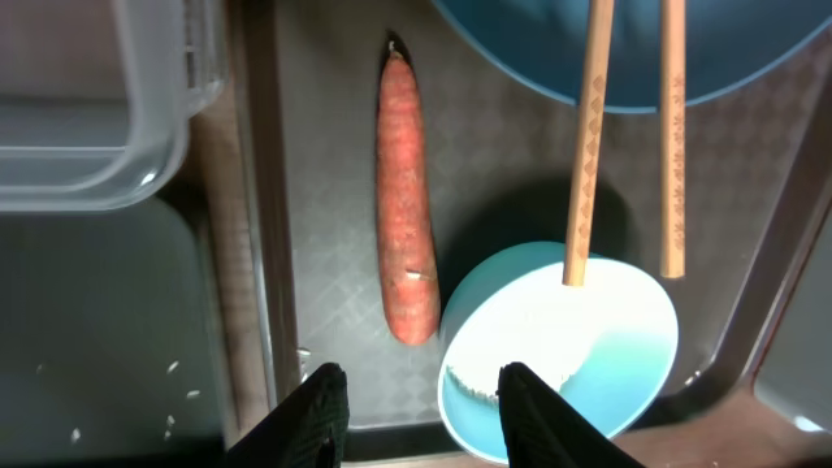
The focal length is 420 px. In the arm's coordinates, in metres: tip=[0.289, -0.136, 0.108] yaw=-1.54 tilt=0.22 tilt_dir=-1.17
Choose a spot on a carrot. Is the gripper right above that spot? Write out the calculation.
Carrot: pixel (403, 226)
Spot straight below the gripper: (368, 217)
Error right in the image ≈ 0.013 m
Error up in the image ≈ 0.004 m
Image right, in the arm's axes = (cos(yaw), sin(yaw)) = (cos(-1.54), sin(-1.54)) = (0.031, -1.000)
Image up, in the arm's axes = (-sin(yaw), cos(yaw)) = (1.000, 0.031)
Move = error right × image right + error up × image up = 0.013 × (0.031, -1.000) + 0.004 × (1.000, 0.031) = (0.004, -0.013) m
New position = tip + move = (0.289, -0.136) + (0.004, -0.013) = (0.293, -0.149) m
Distance to move = √(0.004² + (-0.013)²) = 0.014 m
Lined up (within 0.02 m)? 0.014 < 0.02, so yes
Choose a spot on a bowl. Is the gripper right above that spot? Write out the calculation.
Bowl: pixel (622, 300)
Spot straight below the gripper: (368, 217)
Error right in the image ≈ 0.126 m
Error up in the image ≈ -0.044 m
Image right, in the arm's axes = (cos(yaw), sin(yaw)) = (cos(-1.54), sin(-1.54)) = (0.031, -1.000)
Image up, in the arm's axes = (-sin(yaw), cos(yaw)) = (1.000, 0.031)
Move = error right × image right + error up × image up = 0.126 × (0.031, -1.000) + (-0.044) × (1.000, 0.031) = (-0.040, -0.127) m
New position = tip + move = (0.289, -0.136) + (-0.040, -0.127) = (0.249, -0.263) m
Distance to move = √((-0.040)² + (-0.127)²) = 0.133 m
Lined up (within 0.02 m)? 0.133 ≥ 0.02, so no
